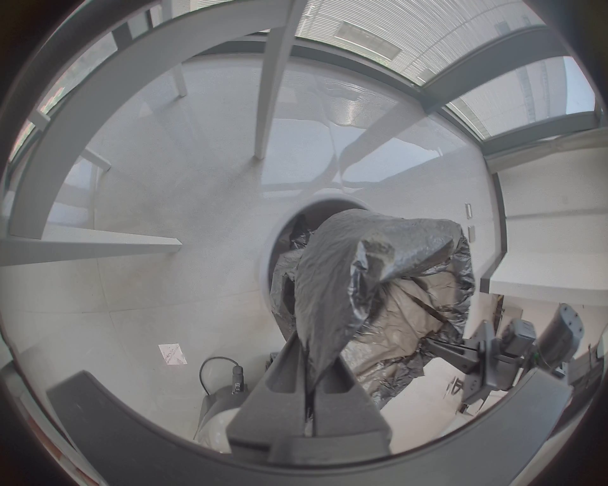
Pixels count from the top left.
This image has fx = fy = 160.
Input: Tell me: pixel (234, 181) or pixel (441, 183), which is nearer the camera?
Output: pixel (234, 181)
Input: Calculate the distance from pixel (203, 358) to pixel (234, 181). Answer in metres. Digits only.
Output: 0.504
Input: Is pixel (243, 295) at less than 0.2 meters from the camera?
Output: no
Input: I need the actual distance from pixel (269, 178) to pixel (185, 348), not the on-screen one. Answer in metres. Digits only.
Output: 0.537
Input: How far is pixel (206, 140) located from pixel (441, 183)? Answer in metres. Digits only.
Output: 1.099
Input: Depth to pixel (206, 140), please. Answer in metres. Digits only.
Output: 0.373
